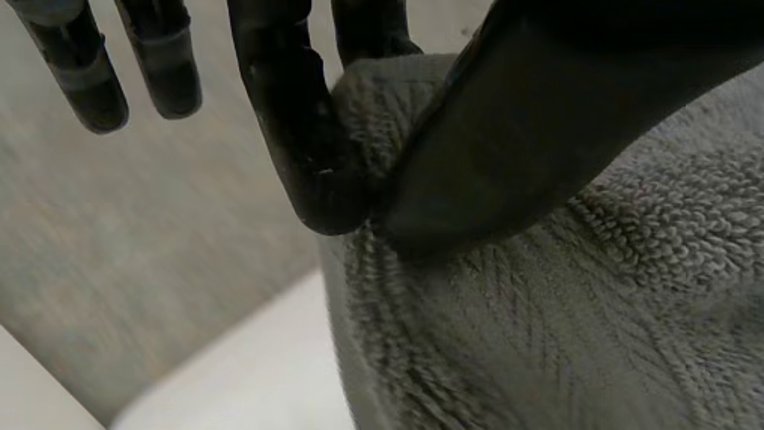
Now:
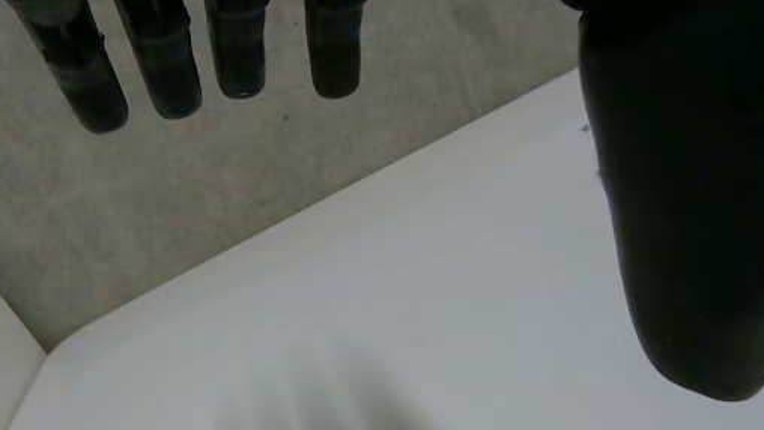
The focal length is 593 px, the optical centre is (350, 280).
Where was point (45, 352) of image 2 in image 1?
[105, 428]
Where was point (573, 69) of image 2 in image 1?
hidden
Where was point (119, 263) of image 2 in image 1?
[167, 329]
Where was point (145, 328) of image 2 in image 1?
[207, 395]
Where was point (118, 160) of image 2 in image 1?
[154, 228]
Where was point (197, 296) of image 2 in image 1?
[255, 356]
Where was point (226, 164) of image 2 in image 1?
[260, 217]
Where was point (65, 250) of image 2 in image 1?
[113, 324]
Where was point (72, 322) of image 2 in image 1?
[128, 393]
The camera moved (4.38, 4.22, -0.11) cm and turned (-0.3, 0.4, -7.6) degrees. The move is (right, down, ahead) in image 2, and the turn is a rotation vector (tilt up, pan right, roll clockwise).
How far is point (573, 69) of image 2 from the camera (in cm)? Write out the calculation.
In image 1: hidden, so can't triangulate
Depth ≈ 69.8 cm
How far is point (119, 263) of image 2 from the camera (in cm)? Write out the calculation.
In image 1: (167, 329)
Lens distortion: small
Corrected for the turn = (167, 329) rotated by (0.3, -0.4, 7.6) degrees = (158, 301)
Parallax in x = 158 - 119 = 39 px
Pixels from centre = 158 - 350 = -192 px
Depth = (focal length · move right - pixels from centre · move ahead) / parallax = (593 · 4.38 - (-192) · (-0.11)) / 39 = (2597.34 - 21.12) / 39 = 2576.22 / 39 = 66.1 cm
